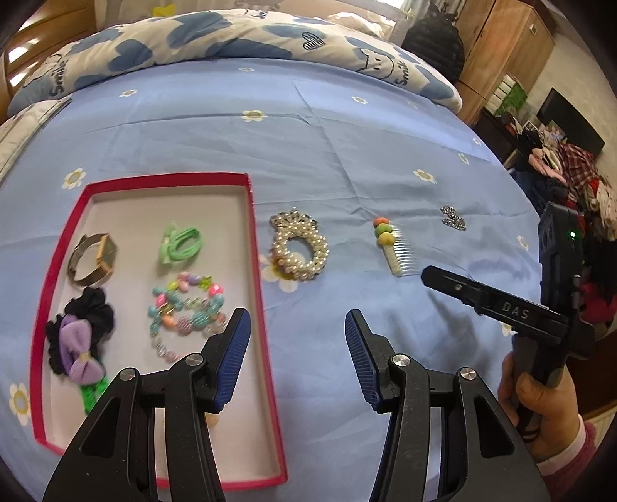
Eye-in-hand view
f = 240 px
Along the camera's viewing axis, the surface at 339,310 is 21.4 centimeters out.
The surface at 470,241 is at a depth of 32.6 centimeters.
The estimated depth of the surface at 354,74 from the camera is 63.9 centimeters.
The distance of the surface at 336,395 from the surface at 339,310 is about 7.8 centimeters.
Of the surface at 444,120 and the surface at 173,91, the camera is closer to the surface at 173,91.
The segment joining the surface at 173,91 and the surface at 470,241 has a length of 66.1 centimeters.
